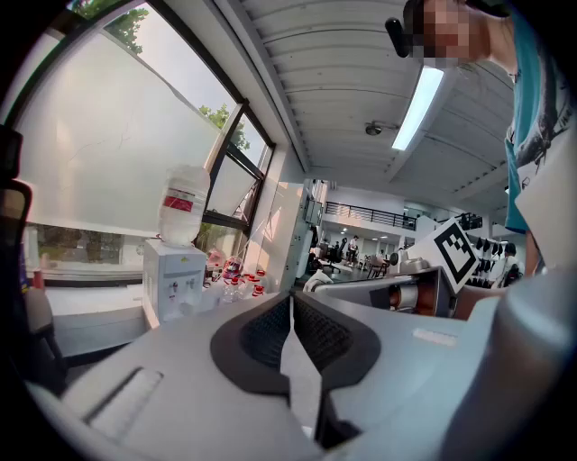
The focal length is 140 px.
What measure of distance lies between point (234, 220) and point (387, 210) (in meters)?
5.235

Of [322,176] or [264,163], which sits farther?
[322,176]

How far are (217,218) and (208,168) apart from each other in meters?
0.536

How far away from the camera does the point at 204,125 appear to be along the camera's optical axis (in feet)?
3.322

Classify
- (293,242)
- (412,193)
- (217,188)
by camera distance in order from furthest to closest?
(412,193) → (293,242) → (217,188)

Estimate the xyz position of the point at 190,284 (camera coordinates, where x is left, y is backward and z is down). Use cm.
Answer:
(57.2, -65.2, 33.1)

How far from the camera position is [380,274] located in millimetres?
3107

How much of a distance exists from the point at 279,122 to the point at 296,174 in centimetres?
114.7

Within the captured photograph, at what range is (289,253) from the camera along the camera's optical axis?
6.183 ft

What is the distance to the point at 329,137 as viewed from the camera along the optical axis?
2.050m

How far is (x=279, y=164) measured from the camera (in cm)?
205.3

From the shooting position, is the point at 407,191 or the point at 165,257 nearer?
the point at 165,257

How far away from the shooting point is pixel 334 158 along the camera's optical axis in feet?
8.672

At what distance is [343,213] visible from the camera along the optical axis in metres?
4.990

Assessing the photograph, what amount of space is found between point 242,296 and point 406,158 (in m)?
3.080

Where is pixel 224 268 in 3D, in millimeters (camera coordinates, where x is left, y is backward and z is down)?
(807, -1542, 504)

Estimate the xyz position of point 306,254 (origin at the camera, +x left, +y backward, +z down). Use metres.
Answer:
(-0.373, -2.906, 0.576)

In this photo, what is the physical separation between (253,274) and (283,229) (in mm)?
789

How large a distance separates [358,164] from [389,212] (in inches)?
121.47

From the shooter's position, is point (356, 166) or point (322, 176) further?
point (322, 176)

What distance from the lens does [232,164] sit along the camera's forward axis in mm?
1537

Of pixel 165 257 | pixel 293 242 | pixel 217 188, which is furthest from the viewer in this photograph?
pixel 293 242

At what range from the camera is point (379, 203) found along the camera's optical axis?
4630mm
